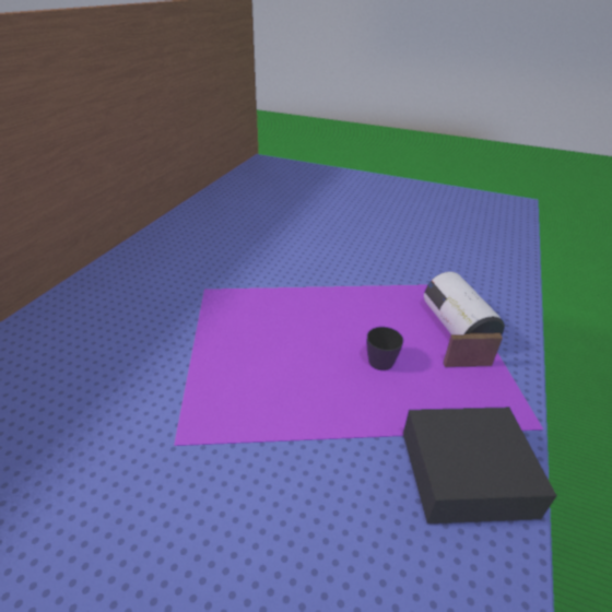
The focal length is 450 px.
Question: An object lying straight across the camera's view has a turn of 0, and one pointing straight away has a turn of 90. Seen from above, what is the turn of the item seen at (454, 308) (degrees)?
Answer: 75 deg

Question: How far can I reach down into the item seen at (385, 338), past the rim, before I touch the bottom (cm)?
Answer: 4.1 cm

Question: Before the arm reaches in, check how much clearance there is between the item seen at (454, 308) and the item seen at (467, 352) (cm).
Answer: 1.0 cm

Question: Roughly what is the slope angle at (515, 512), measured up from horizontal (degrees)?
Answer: 90 deg

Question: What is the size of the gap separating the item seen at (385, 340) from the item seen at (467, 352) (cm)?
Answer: 6.1 cm

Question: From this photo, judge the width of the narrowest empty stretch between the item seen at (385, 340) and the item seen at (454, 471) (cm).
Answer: 9.7 cm

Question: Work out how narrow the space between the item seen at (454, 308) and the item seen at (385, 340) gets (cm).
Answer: 8.5 cm

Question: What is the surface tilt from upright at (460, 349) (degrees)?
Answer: 0 deg

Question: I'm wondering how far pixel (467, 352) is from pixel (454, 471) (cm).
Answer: 20.4 cm

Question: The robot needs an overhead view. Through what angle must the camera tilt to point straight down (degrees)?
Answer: 53 deg

